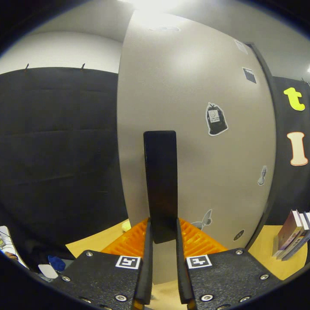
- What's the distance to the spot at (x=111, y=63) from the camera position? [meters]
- Roughly 1.081 meters from the viewpoint.
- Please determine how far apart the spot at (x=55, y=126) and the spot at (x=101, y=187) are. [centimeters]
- Straight line: 60.7 centimeters.
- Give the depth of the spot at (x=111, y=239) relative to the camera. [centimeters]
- Roughly 55.7 centimeters from the viewpoint.
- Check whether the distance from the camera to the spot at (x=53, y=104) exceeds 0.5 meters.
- yes
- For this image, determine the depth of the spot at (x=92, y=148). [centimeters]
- Around 96.2 centimeters.
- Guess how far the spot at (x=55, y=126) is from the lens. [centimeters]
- 75.4 centimeters, roughly.
